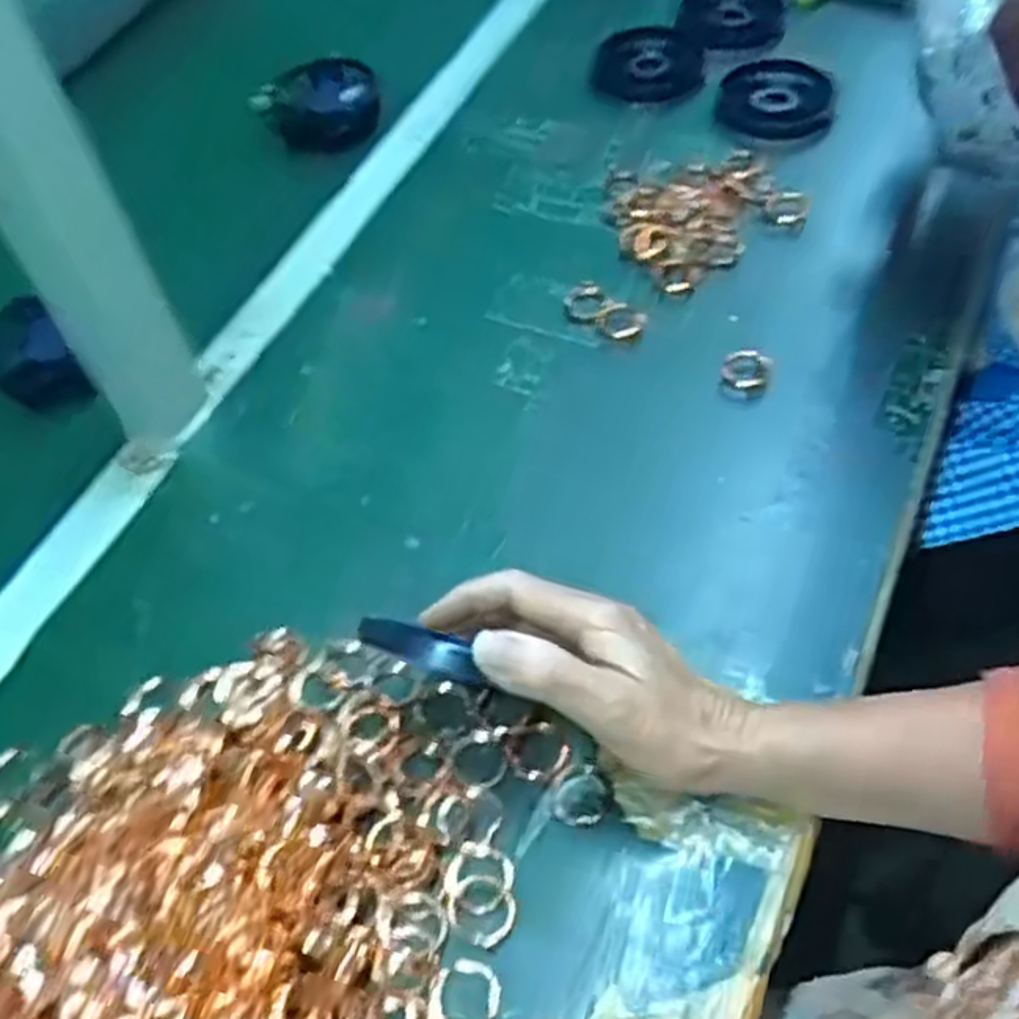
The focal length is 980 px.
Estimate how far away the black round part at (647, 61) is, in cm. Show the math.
Opposite edges: (591, 65), (704, 65)
True size ≈ 8.7 cm
Apparent size = 704 - 591 = 113 px
Depth = focal length · true size / apparent size = 980 · 8.7 / 113 = 75.5 cm
